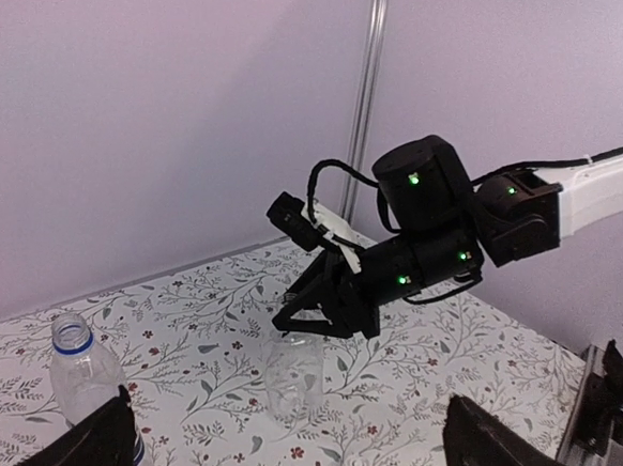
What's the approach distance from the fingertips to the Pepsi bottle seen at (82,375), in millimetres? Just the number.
90
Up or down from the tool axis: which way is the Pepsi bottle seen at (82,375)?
down
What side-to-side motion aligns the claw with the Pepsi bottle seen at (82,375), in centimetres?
left: 14.4
